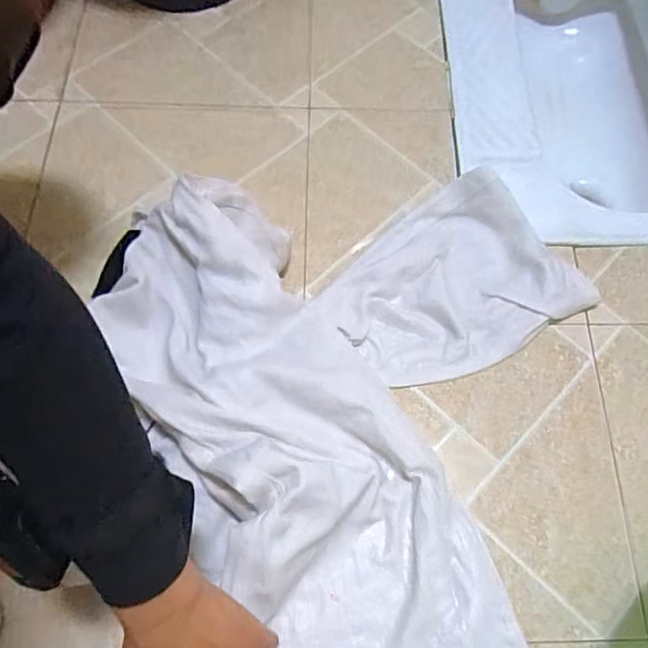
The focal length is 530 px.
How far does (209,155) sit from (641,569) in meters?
0.63

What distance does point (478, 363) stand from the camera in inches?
20.34

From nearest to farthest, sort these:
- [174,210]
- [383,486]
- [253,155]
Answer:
1. [383,486]
2. [174,210]
3. [253,155]

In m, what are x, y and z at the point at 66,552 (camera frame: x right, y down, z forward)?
(-0.139, 0.125, 0.285)

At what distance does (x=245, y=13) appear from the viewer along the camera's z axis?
0.76 m

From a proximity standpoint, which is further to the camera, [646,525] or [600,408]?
[600,408]

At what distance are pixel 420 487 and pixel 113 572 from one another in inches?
10.37

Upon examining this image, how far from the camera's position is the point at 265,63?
727 mm

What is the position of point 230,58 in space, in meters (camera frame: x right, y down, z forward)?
(-0.118, -0.337, 0.729)

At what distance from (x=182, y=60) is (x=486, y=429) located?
594 mm

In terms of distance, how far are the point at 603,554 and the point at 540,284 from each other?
263mm

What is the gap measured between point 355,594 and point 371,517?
65mm

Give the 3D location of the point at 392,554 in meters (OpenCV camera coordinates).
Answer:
(0.059, 0.201, 0.434)

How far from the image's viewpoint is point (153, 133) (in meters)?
0.67

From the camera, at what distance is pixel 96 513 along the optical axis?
0.29 m

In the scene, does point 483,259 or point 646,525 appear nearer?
point 646,525

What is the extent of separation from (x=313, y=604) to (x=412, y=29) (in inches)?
28.16

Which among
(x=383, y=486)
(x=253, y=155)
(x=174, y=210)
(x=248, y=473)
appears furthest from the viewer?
(x=253, y=155)

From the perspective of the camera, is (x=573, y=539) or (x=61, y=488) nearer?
(x=61, y=488)

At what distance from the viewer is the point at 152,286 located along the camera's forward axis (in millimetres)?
509

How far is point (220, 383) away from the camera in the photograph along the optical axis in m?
0.47

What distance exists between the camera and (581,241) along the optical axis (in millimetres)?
587

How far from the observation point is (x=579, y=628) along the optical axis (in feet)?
1.32
